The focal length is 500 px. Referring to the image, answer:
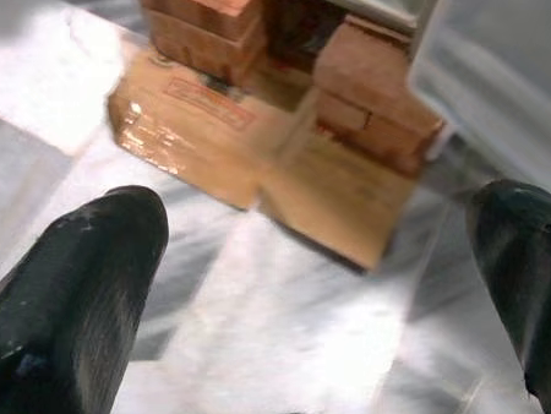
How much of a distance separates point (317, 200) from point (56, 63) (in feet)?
1.859

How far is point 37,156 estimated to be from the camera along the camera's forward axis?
875mm

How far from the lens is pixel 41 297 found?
0.062m

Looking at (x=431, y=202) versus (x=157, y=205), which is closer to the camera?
(x=157, y=205)

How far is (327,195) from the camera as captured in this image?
83.5 cm

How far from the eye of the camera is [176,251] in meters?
0.809

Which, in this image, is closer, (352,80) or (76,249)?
(76,249)

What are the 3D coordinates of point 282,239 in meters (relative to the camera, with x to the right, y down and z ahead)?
(0.011, 0.053, 0.819)

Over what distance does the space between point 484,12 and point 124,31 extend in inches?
28.79

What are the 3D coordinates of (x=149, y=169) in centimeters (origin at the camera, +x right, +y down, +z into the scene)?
(-21.5, -6.4, 86.2)

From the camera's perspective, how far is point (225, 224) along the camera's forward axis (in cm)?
82.6

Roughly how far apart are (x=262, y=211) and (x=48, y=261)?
76.7 centimetres

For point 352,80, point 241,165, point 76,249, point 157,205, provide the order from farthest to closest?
point 241,165 → point 352,80 → point 157,205 → point 76,249

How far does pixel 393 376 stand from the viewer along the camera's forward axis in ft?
2.416

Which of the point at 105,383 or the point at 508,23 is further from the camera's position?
the point at 508,23

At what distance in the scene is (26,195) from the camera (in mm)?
849

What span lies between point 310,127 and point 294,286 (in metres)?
0.284

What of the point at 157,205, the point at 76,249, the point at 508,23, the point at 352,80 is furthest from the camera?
the point at 352,80

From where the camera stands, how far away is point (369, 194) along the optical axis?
33.12 inches

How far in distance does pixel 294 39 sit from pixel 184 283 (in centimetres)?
49.7

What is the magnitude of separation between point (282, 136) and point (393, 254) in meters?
0.279

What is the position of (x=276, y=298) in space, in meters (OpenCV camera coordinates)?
(0.001, 0.141, 0.782)

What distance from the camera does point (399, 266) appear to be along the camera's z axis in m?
0.802
